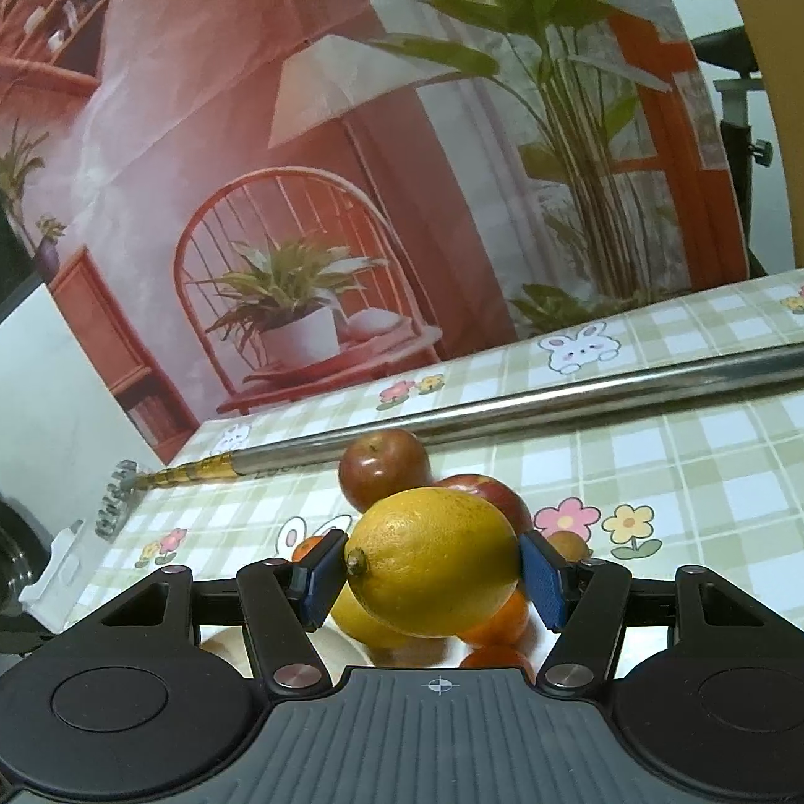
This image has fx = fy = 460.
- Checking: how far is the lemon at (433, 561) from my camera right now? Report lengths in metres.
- About 0.126 m.
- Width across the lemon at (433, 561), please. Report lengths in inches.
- About 2.0 in.
